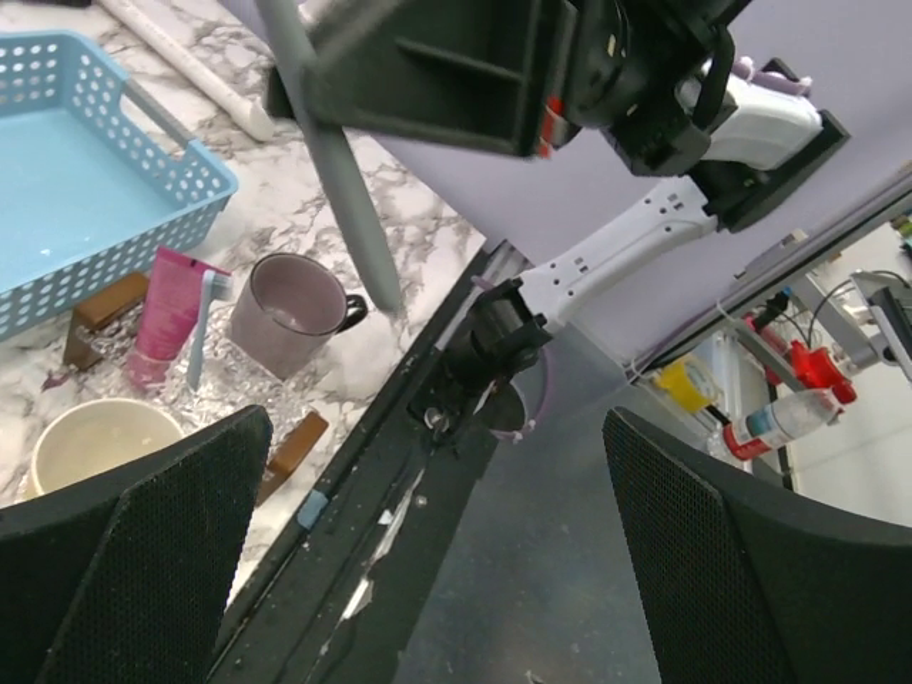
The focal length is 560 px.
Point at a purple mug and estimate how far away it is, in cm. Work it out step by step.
Pixel: (292, 307)
Edge pixels: (255, 361), (326, 270)
Size in the image = sqrt((326 - 255)**2 + (361 - 270)**2) = 115 px
Actual size ~ 10.5 cm
Distance from the camera = focal length * actual size / size in the image = 560 * 10.5 / 115 = 51.1 cm
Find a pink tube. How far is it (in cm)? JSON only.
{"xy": [175, 284], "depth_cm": 36.6}
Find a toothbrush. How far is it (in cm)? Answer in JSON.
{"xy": [217, 284], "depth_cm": 32.6}
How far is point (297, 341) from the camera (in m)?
0.475
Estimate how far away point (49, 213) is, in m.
0.486
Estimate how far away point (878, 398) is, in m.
2.641
